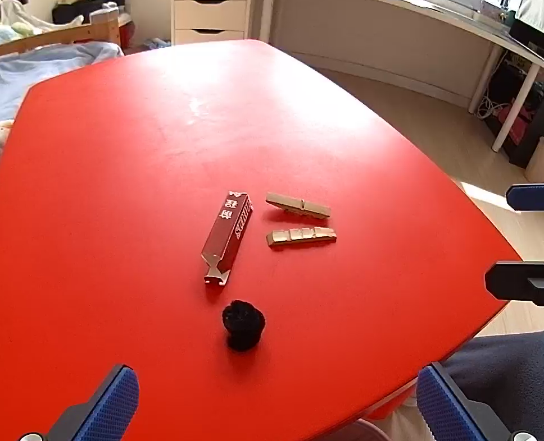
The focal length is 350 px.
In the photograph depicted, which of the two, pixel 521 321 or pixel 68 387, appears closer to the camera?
pixel 68 387

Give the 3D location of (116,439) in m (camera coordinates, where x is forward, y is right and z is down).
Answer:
(0.082, -0.048, 0.064)

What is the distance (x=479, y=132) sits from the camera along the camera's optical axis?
1664 mm

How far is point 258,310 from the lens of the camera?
0.222 m

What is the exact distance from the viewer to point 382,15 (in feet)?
5.330

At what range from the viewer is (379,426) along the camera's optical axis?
594 millimetres

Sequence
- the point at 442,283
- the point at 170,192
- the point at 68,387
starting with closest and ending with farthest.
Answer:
the point at 68,387
the point at 442,283
the point at 170,192

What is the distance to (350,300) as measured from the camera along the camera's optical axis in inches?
9.93

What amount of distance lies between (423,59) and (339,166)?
1833 millimetres

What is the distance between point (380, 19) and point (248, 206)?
73.50 inches

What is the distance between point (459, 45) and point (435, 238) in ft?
6.313

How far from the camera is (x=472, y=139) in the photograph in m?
1.576

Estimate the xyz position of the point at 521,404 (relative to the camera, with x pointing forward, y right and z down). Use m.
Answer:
(0.240, 0.249, 0.170)

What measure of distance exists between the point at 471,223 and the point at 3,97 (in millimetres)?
993

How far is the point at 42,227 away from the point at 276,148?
26.1cm

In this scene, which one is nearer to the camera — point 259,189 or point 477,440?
point 477,440

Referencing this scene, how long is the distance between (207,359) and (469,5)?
2.149 meters

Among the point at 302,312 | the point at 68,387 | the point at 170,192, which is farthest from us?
the point at 170,192

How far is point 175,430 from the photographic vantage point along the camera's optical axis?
0.172m

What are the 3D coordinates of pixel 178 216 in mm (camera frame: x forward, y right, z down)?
(299, -82, -5)

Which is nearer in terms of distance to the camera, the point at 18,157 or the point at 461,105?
the point at 18,157

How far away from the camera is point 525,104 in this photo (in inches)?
53.48

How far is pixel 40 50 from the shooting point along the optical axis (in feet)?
2.584
